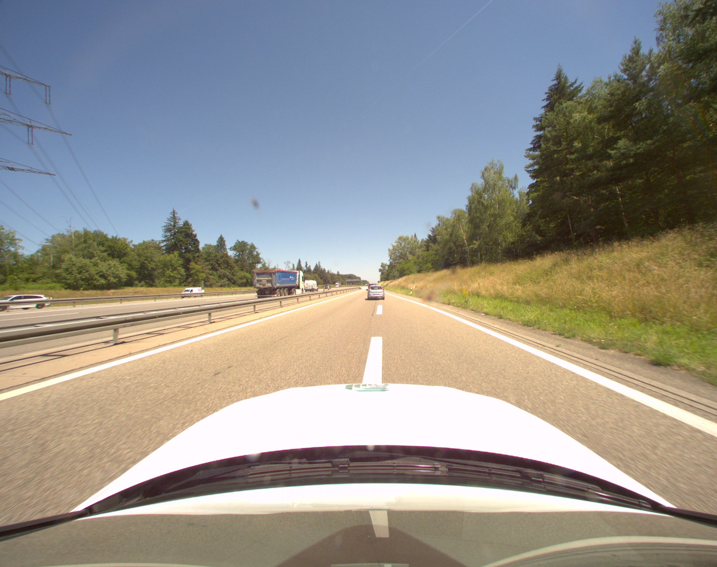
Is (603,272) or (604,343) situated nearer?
(604,343)

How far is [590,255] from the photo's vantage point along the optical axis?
13.9 meters

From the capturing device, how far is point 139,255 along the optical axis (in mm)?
79789

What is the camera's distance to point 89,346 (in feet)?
23.1

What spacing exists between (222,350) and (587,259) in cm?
1605

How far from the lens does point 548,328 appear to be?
8000mm

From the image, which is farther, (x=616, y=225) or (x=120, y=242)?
(x=120, y=242)

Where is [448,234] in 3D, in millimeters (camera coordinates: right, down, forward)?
(17186, -9481, 53993)

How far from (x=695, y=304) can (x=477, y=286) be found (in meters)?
12.9

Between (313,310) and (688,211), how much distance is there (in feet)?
68.8

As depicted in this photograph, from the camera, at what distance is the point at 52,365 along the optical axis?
17.4ft

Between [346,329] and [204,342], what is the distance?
13.9 ft

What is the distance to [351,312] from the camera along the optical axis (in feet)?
49.3

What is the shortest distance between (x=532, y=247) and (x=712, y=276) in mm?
25170

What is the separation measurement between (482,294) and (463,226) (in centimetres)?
4552

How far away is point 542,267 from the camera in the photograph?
626 inches

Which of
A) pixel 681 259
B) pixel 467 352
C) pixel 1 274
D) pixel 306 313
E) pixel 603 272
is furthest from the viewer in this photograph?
pixel 1 274

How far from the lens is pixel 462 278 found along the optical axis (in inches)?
1052

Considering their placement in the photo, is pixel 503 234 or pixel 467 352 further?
pixel 503 234

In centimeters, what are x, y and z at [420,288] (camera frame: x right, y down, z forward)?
(800, 84, 3741)

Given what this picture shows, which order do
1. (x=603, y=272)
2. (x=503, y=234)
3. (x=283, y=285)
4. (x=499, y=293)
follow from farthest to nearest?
(x=503, y=234) > (x=283, y=285) > (x=499, y=293) > (x=603, y=272)

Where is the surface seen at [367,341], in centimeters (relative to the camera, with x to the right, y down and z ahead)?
(10, 157, 718)

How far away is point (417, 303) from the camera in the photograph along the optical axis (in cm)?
2054
